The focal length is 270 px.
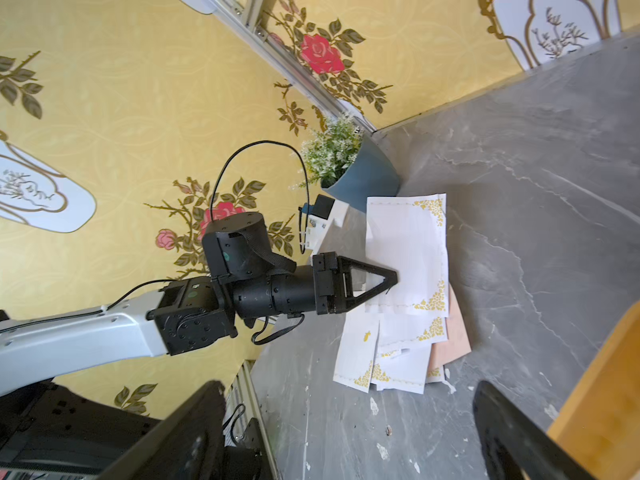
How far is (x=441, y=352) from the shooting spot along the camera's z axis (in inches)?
11.72

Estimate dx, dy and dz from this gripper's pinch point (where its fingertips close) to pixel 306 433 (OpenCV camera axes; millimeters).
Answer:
(-29, 241, 345)

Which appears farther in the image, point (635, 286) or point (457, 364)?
point (457, 364)

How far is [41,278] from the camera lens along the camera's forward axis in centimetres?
62.0

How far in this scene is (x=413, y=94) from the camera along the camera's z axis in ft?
1.96

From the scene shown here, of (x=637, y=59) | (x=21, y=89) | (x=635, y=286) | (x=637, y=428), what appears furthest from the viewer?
(x=21, y=89)

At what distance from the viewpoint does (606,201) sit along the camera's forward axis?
0.795ft

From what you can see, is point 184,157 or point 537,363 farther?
point 184,157

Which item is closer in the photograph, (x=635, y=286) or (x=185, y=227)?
(x=635, y=286)

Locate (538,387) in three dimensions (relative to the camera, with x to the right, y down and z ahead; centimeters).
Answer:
(19.3, 12.1, 22.2)

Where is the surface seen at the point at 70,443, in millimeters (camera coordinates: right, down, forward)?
(-293, 224, 343)

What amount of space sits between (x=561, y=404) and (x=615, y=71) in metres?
0.36

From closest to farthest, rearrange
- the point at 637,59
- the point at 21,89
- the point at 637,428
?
the point at 637,428 → the point at 637,59 → the point at 21,89

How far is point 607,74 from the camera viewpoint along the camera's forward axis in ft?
0.98

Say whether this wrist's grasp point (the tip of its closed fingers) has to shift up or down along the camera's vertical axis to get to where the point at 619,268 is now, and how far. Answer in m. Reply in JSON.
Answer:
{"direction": "up", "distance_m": 0.028}

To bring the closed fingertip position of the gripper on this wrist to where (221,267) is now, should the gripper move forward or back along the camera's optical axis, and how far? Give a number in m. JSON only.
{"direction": "forward", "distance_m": 0.184}

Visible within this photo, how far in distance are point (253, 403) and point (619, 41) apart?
2.740 feet

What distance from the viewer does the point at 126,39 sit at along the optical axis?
621 millimetres

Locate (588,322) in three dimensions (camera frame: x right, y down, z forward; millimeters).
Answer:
(232, 66, 214)

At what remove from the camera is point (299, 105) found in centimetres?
76.8

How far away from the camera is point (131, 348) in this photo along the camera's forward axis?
11.53 inches

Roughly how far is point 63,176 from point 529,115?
869mm

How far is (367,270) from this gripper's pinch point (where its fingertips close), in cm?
20.3

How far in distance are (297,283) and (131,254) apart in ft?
1.84

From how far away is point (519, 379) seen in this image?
0.23 meters

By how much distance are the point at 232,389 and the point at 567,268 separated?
2.561 ft

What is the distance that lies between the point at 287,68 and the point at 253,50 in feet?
0.30
